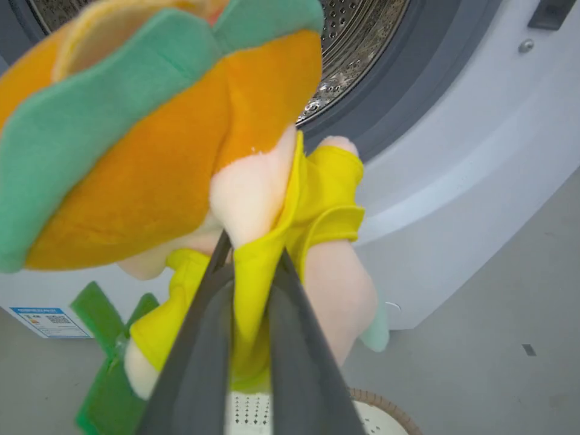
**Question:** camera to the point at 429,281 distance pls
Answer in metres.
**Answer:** 0.388

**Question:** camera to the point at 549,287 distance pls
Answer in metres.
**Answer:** 0.652

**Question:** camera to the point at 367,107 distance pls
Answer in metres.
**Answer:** 0.250

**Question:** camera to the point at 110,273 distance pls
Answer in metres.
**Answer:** 0.311

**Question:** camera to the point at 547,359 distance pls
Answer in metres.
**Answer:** 0.543

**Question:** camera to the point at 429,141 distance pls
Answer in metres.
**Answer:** 0.252

